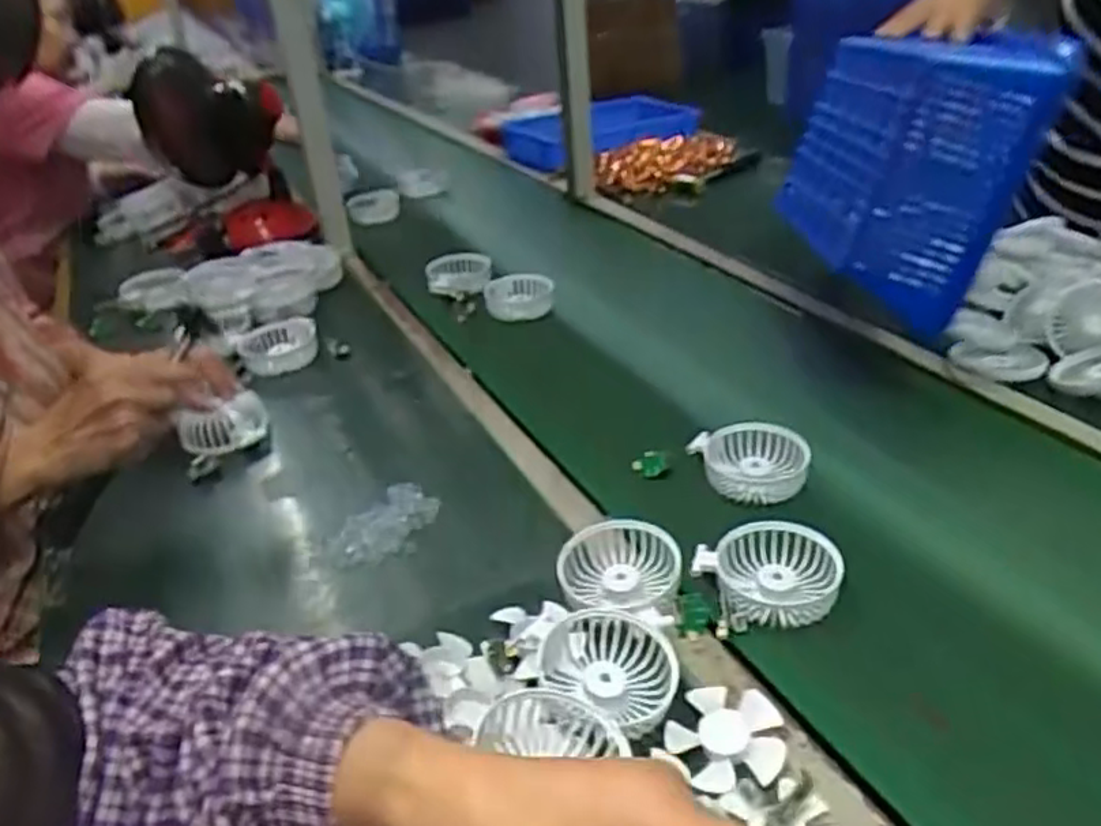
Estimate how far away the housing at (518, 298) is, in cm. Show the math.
Edge pixels: (483, 298), (554, 298)
Real size ~ 9.6 cm
Apparent size = 554 - 483 = 71 px
Focal length ~ 850 px
Distance from the camera = focal length * real size / apparent size = 850 * 9.6 / 71 = 114.9 cm
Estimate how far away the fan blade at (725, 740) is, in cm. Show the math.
Edge pixels: (663, 743), (785, 743)
Real size ~ 7.5 cm
Apparent size = 785 - 663 = 122 px
Distance from the camera = focal length * real size / apparent size = 850 * 7.5 / 122 = 52.3 cm
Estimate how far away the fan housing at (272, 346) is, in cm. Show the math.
Edge pixels: (237, 353), (316, 331)
Real size ~ 10.2 cm
Apparent size = sqrt((316 - 237)**2 + (353 - 331)**2) = 82 px
Distance from the camera = focal length * real size / apparent size = 850 * 10.2 / 82 = 105.7 cm
